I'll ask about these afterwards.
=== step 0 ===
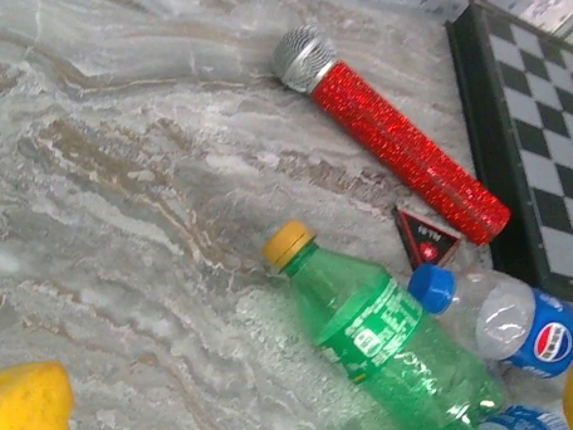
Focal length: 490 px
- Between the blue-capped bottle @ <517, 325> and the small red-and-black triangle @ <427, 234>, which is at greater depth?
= small red-and-black triangle
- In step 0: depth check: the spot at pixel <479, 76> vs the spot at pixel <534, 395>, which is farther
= spot at pixel <479, 76>
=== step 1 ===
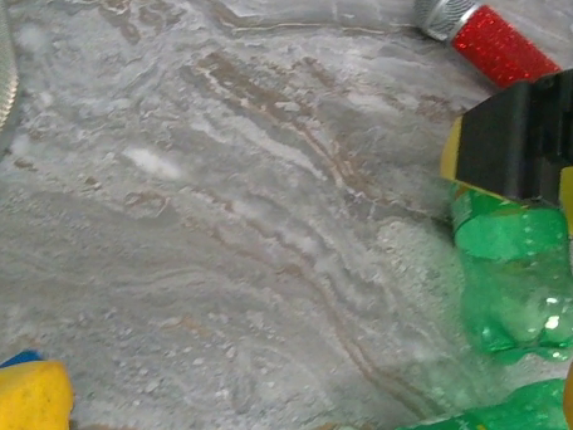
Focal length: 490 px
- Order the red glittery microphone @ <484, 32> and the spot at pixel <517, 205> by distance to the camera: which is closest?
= spot at pixel <517, 205>
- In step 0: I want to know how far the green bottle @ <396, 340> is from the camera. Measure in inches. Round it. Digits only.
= 10
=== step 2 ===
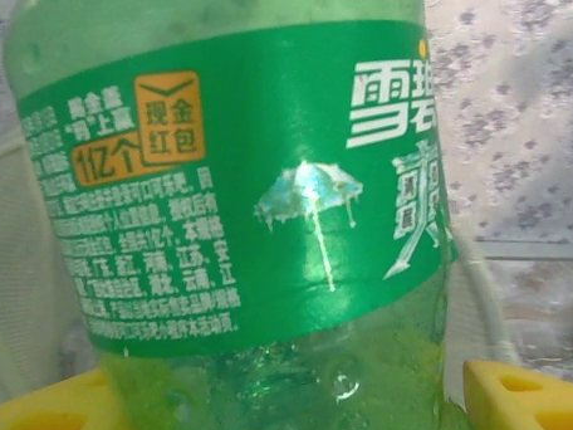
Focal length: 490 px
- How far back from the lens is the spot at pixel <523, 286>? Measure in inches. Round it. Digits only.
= 22
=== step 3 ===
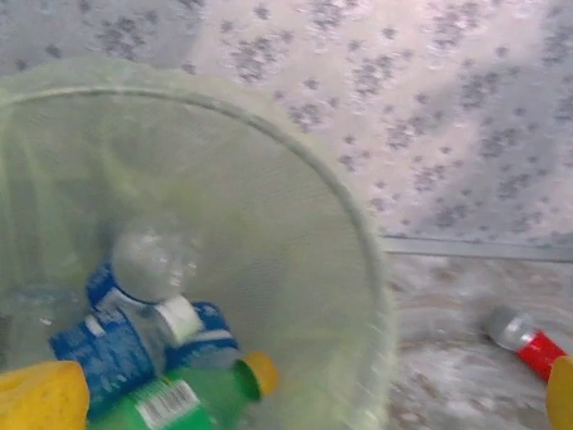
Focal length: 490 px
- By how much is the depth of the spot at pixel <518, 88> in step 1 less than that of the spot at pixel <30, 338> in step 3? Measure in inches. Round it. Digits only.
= 5
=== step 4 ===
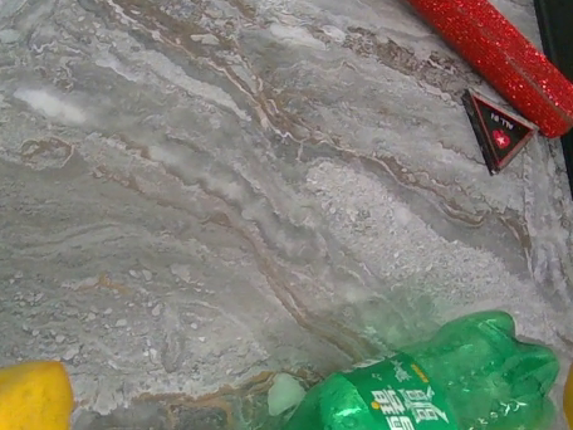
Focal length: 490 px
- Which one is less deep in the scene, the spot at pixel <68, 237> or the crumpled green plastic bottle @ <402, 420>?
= crumpled green plastic bottle @ <402, 420>
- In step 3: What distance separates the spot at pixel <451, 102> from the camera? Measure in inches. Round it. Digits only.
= 20
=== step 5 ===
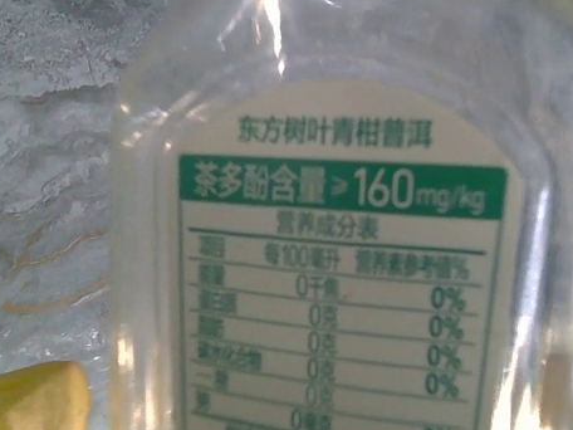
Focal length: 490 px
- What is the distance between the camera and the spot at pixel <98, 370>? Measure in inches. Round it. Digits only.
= 7
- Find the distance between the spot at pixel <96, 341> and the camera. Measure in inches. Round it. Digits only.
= 7
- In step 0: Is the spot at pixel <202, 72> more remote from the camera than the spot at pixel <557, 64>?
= No.
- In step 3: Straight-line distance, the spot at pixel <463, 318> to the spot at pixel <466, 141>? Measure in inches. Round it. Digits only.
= 8
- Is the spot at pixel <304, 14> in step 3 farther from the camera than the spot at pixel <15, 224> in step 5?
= Yes.
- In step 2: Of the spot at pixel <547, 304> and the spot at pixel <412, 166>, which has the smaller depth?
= spot at pixel <412, 166>
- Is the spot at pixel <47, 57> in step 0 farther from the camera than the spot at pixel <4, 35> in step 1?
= Yes.
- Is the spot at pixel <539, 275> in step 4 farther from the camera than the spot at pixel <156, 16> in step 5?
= Yes.
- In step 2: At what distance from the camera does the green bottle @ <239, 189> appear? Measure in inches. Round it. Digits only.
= 2
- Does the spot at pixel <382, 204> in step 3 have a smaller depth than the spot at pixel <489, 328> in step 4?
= No.
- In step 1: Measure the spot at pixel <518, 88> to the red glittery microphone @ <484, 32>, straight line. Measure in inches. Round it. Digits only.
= 6
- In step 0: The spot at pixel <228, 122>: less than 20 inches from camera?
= Yes.
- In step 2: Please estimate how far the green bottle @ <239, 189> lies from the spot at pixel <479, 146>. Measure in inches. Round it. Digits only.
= 19
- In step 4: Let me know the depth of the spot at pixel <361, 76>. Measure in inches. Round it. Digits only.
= 13
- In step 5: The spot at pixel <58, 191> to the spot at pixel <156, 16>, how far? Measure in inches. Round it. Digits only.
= 4
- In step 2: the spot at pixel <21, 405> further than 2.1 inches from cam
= Yes.
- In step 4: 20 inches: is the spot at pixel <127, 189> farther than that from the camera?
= No.
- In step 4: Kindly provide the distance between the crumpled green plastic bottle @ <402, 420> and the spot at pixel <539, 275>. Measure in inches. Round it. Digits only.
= 7
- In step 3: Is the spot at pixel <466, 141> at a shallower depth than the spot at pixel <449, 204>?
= Yes.
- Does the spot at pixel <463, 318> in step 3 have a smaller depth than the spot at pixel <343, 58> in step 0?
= No.
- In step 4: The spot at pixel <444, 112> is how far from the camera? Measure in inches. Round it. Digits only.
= 14
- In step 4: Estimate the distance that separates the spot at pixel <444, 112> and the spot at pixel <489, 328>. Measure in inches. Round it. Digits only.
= 7
